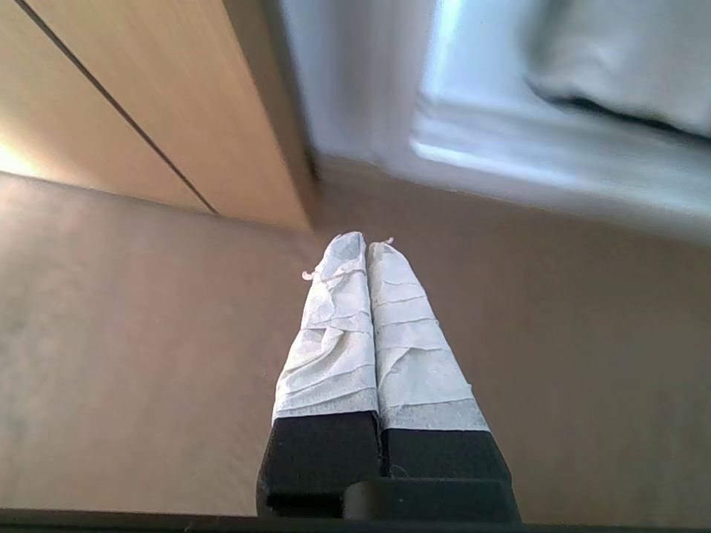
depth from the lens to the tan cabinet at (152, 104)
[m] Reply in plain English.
0.432 m or so.
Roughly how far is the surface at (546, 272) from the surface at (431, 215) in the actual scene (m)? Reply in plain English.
Estimated: 0.187 m.
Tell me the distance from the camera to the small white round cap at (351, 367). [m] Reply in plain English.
I can't tell, because I don't see any small white round cap.
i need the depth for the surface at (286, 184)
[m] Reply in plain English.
I'd say 0.555 m.
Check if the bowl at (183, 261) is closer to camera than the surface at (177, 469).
I don't see any bowl in this image.
